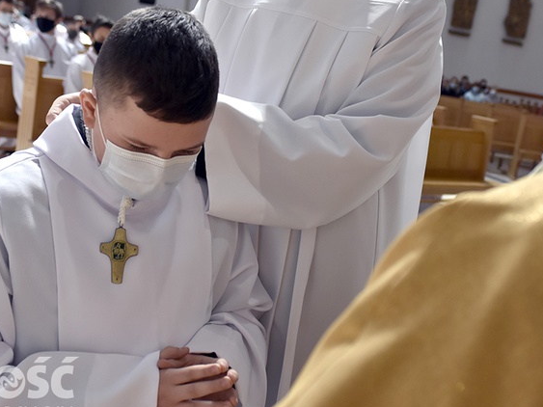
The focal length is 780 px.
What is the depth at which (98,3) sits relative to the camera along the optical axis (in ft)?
69.3

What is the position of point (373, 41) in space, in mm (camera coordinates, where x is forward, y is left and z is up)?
(2113, -277, 438)

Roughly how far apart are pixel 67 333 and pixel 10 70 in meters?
6.94

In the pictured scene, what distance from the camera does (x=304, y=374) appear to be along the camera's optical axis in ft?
2.60

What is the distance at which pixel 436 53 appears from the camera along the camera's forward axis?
2.19 m

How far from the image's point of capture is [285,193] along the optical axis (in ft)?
6.48

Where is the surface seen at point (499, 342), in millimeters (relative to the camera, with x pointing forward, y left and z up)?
(667, -196, -120)

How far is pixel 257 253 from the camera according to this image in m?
2.16

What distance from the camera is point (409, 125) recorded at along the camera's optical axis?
2067mm

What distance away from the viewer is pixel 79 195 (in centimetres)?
185

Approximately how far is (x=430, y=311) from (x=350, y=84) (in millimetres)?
1483

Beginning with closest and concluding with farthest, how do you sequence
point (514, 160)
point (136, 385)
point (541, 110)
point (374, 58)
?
point (136, 385)
point (374, 58)
point (514, 160)
point (541, 110)

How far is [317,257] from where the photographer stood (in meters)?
2.13

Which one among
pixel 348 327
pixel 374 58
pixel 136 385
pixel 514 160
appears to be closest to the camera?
pixel 348 327

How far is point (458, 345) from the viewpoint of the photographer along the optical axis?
68 centimetres

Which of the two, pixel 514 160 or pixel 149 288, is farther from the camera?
pixel 514 160

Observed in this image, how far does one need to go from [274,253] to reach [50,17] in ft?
32.4

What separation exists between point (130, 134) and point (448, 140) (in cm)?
557

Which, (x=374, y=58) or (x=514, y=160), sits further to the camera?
(x=514, y=160)

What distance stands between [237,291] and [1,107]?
6.65 m

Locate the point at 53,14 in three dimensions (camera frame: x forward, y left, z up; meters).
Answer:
(11.14, 3.08, 2.66)

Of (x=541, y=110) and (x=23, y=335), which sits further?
(x=541, y=110)

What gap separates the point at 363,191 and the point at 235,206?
0.36 meters
